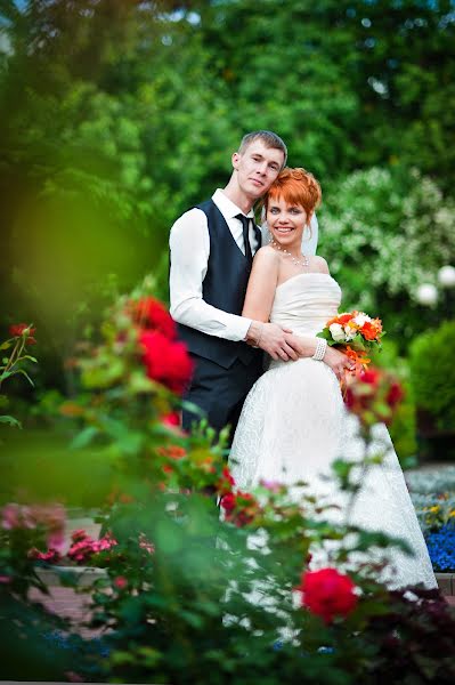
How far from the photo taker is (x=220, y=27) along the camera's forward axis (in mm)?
23766

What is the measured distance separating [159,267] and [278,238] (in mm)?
3214

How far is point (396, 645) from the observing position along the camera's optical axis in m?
2.35

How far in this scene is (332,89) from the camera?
23.3m

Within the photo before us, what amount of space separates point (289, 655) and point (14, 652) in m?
0.71

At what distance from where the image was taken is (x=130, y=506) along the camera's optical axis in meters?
2.07

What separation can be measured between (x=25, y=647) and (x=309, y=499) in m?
0.85

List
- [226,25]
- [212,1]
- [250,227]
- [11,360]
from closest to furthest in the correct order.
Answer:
1. [212,1]
2. [11,360]
3. [250,227]
4. [226,25]

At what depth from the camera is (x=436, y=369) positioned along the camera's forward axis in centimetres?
1689

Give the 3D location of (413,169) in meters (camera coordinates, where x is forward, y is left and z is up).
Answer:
(24.02, -4.66, 4.33)

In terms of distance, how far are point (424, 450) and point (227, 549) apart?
15627 millimetres

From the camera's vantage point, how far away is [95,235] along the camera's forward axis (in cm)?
106

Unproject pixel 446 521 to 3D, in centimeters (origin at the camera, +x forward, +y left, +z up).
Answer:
(665, -152, -124)

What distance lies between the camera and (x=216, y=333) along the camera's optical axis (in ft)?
12.9

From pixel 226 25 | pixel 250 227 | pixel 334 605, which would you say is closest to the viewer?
pixel 334 605

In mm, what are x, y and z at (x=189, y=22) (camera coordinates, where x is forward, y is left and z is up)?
(1069, 42, 357)

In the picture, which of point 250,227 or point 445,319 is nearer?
point 250,227

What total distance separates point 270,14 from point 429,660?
2359 centimetres

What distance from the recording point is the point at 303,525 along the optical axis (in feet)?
7.28

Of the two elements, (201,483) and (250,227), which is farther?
(250,227)

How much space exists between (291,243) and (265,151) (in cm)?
43

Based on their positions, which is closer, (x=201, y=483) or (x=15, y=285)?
(x=15, y=285)

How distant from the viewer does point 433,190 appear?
79.0 feet
